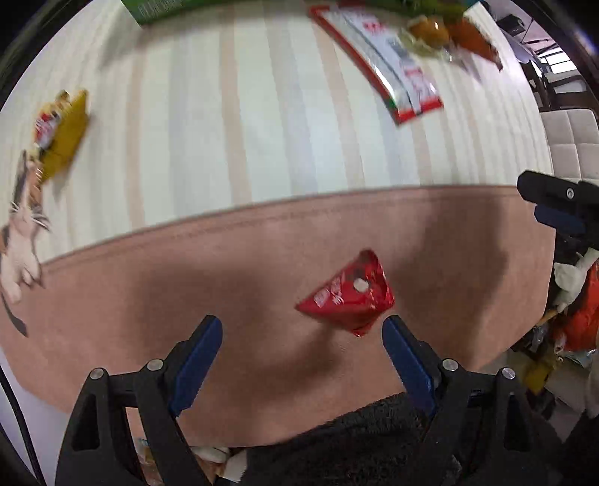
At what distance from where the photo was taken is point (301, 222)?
0.481 ft

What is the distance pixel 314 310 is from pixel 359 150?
0.12 metres

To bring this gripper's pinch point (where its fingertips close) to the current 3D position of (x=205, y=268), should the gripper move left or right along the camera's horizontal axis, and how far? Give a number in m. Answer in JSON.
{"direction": "left", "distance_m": 0.064}

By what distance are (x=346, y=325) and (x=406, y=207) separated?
101 millimetres

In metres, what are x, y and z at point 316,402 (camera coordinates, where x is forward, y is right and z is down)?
(0.203, 0.017, 0.157)

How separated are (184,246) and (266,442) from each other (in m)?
0.25

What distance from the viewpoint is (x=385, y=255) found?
0.16 meters

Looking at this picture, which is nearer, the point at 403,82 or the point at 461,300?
the point at 403,82

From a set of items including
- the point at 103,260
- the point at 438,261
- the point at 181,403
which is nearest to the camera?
the point at 181,403

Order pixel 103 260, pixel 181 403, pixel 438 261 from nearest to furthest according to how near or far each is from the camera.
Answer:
pixel 181 403 → pixel 103 260 → pixel 438 261

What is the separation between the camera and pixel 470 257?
0.611 feet

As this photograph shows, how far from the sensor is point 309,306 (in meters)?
0.16

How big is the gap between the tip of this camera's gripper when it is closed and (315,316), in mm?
33

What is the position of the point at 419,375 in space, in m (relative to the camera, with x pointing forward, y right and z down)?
(0.067, 0.043, 0.045)

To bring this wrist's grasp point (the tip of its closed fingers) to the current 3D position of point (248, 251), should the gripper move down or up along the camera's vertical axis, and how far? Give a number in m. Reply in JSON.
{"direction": "up", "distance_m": 0.036}

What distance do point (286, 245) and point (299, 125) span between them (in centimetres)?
8.0

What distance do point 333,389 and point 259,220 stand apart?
180mm

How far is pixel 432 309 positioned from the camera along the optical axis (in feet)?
0.64

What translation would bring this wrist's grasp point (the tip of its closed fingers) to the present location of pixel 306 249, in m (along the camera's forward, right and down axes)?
(0.020, 0.004, -0.037)

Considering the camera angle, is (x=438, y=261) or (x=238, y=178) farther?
(x=438, y=261)

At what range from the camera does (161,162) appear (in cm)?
12.5

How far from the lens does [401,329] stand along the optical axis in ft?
0.29

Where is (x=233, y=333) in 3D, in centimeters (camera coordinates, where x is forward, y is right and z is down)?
(16.7, -5.3, 6.3)

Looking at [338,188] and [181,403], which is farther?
[338,188]

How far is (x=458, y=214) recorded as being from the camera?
0.17 meters

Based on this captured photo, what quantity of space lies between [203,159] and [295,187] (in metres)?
0.06

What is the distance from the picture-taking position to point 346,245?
0.15 m
